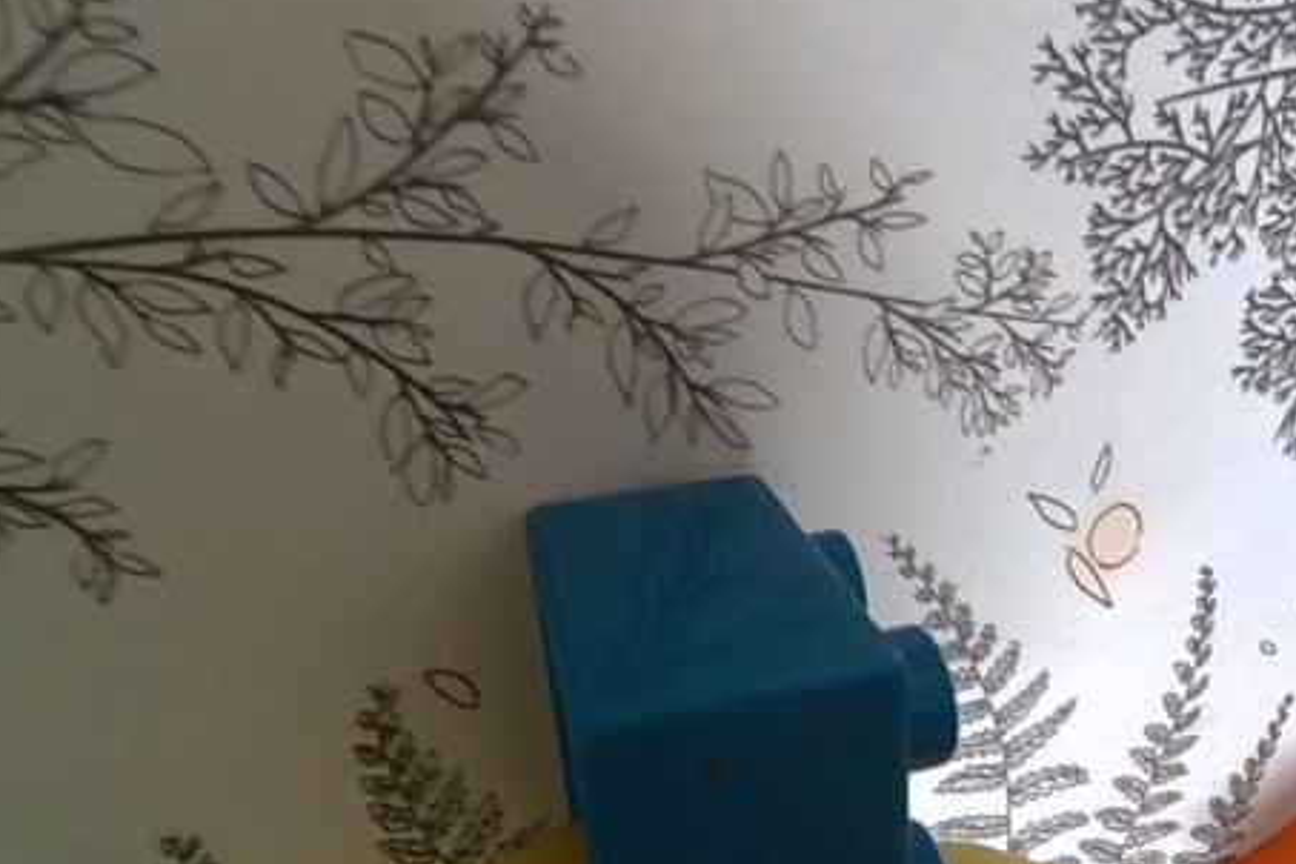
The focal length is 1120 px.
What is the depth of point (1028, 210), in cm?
9.8
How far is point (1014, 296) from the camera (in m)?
0.100
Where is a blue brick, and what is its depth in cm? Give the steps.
Location: (745, 728)
Endpoints: (590, 856), (904, 807)
Size in pixels = √((904 - 590)² + (856 - 807)²) = 318 px
Physical size ≈ 1.9 cm
Distance from the camera = focal length × physical size / size in pixels = 1120 × 1.9 / 318 = 6.7 cm
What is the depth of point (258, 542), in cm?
7.8
